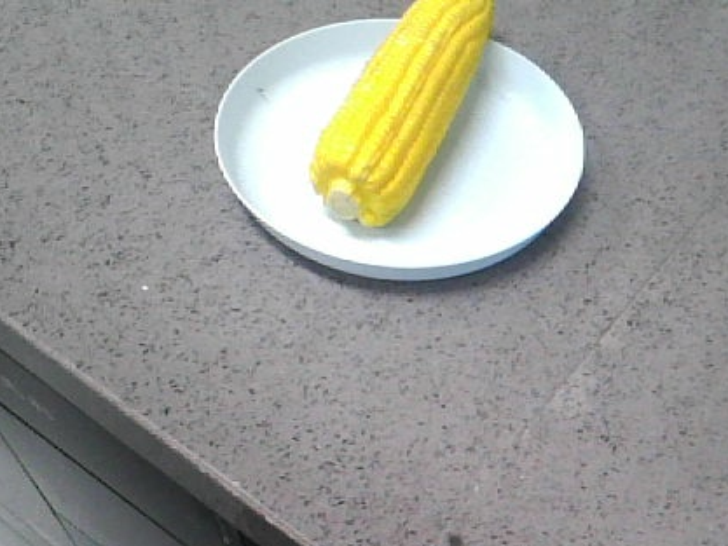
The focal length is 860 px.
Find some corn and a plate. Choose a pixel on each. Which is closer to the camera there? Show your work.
Corn: at (377, 147), depth ≈ 38.3 cm
Plate: at (501, 178), depth ≈ 44.2 cm
Compare the depths: 38.3 < 44.2
Closer: corn
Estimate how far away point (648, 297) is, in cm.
40.9
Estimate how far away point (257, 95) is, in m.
0.449
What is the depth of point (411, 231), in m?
0.415
